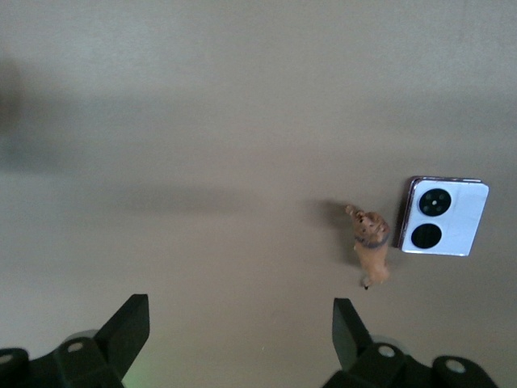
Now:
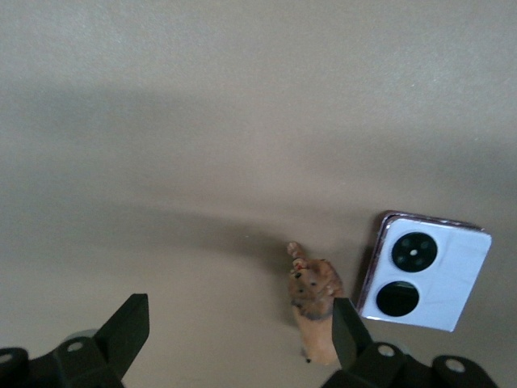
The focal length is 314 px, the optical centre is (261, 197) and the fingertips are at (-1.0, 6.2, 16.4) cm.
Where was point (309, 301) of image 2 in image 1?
[369, 236]
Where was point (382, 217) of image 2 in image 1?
[410, 181]
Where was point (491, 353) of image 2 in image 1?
[499, 268]
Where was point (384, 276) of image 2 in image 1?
[415, 221]
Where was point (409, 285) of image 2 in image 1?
[433, 226]
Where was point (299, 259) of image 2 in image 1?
[360, 212]
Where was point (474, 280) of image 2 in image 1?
[480, 218]
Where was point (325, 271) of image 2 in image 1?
[377, 218]
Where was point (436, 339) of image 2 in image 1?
[456, 262]
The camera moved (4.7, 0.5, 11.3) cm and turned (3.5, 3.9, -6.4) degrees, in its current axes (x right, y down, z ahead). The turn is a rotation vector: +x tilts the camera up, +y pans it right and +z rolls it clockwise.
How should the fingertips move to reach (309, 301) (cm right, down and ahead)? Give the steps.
Same point in image 1: (369, 236)
Lens distortion: small
Without the rotation = (369, 236) rotated by (-3.5, -3.9, 6.4) degrees = (341, 265)
Parallax in y = 265 − 301 = -36 px
Pixels from centre = 265 − 197 = 68 px
Depth = (focal length × move down − pixels from centre × move ahead) / parallax = (314 × 0.5 − 68 × 11.3) / (-36) = (157 − 768.4) / (-36) = -611.4 / (-36) = 17.0 cm
Right of the camera = (x − centre x) × depth / focal length = (309 − 261) × 17.0 / 314 = 2.6 cm
Down from the camera = (y − centre y) × depth / focal length = (301 − 197) × 17.0 / 314 = 5.6 cm
From the fingertips = (right, down, depth) − fingertips = (2.6, 5.6, 17.0) − (-1.0, 6.2, 16.4) = (3.6, -0.6, 0.6) cm
Between the fingers? maybe
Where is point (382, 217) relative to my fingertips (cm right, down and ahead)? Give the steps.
Same point in image 1: (410, 181)
Lens distortion: small
Without the rotation = (410, 181) rotated by (-3.5, -3.9, 6.4) degrees = (384, 215)
Parallax in x = 384 − 382 = 2 px, too small to triangulate
Estimated depth ≈ 23.1 cm
Right of the camera = (x − centre x) × depth / focal length = (382 − 261) × 23.1 / 314 = 8.9 cm
Down from the camera = (y − centre y) × depth / focal length = (217 − 197) × 23.1 / 314 = 1.5 cm
From the fingertips = (right, down, depth) − fingertips = (8.9, 1.5, 23.1) − (-1.0, 6.2, 16.4) = (9.9, -4.7, 6.7) cm
Between the fingers? no
